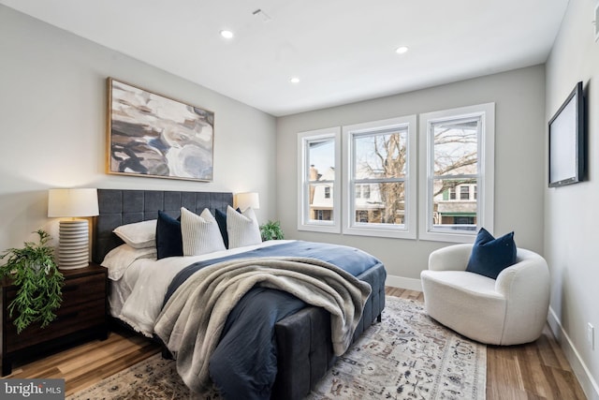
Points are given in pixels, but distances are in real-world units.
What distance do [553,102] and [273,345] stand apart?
10.9 feet

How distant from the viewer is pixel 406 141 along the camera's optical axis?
400cm

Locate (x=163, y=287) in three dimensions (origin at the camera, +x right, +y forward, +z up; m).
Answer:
(-1.02, 2.19, -0.65)

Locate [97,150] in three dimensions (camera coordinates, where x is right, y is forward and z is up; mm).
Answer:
(-1943, 2812, 478)

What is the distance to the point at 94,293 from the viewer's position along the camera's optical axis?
2.41m

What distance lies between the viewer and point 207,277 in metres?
1.92

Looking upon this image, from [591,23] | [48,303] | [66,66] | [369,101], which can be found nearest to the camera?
[591,23]

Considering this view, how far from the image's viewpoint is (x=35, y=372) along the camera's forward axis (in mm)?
2016

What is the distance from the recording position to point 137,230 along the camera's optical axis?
9.03ft

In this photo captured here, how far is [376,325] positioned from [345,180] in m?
2.25

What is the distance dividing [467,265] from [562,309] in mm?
773

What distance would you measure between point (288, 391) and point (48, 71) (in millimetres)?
3097

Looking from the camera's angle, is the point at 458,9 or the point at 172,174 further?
the point at 172,174

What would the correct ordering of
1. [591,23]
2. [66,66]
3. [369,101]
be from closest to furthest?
[591,23]
[66,66]
[369,101]

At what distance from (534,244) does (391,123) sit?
7.19 feet

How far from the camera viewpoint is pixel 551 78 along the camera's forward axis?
9.41 ft

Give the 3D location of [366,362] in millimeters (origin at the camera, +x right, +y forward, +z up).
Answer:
(488, 2129, -1187)

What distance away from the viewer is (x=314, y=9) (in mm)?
2275

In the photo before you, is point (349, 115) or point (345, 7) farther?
point (349, 115)

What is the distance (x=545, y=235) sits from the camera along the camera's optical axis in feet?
10.2

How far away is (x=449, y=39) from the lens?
2.69 meters

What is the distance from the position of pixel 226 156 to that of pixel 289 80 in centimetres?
138

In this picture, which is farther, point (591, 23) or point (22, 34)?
point (22, 34)
